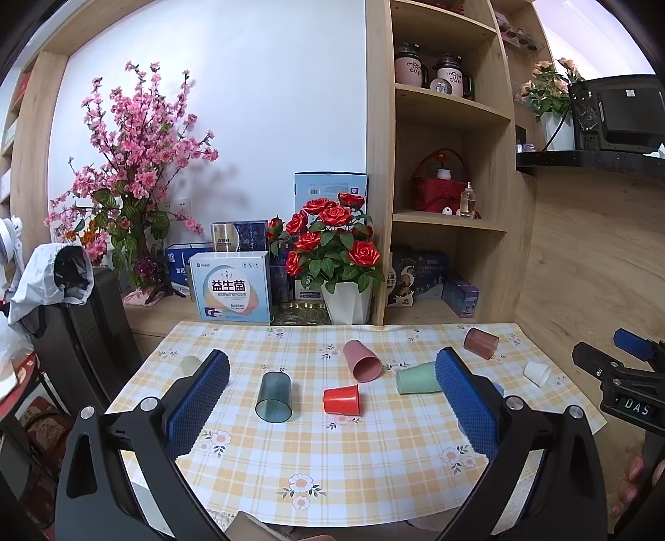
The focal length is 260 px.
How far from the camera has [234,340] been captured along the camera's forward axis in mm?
691

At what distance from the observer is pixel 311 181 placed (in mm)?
890

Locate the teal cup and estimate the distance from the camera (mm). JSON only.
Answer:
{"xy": [273, 396], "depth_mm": 419}

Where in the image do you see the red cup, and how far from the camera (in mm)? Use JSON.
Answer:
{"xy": [342, 400], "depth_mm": 436}

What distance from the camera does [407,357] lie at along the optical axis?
63.5 cm

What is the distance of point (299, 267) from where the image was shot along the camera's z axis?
2.257ft

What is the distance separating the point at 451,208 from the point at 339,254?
479 mm

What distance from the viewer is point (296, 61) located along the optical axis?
0.777 metres

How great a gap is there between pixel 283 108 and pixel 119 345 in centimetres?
108.6

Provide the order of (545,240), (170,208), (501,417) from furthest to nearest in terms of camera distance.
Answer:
(170,208)
(545,240)
(501,417)

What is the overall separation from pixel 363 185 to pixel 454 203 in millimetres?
342

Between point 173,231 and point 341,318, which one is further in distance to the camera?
point 173,231

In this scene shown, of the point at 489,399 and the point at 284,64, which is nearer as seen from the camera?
the point at 489,399

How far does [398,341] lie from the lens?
707 millimetres

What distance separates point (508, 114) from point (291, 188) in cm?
85.8

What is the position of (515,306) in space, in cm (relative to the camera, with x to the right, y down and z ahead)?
(68.0, 10.8, 75.7)

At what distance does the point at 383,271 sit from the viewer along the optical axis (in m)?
0.704

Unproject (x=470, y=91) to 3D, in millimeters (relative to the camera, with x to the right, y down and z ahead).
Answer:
(542, -717, 684)

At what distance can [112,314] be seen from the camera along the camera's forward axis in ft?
2.051
